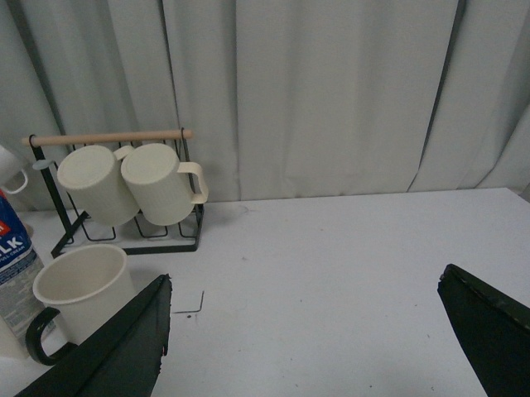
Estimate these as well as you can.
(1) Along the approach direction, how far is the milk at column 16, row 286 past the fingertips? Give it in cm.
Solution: Around 16.9 centimeters
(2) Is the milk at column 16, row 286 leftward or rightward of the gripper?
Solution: Left
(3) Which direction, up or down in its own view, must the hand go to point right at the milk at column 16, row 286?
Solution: Down
